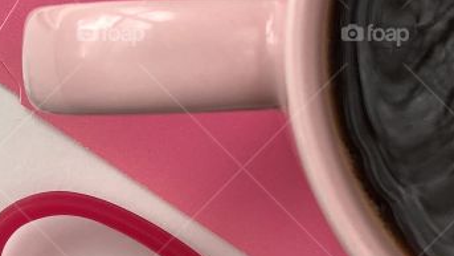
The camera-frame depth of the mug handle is 0.282 metres.
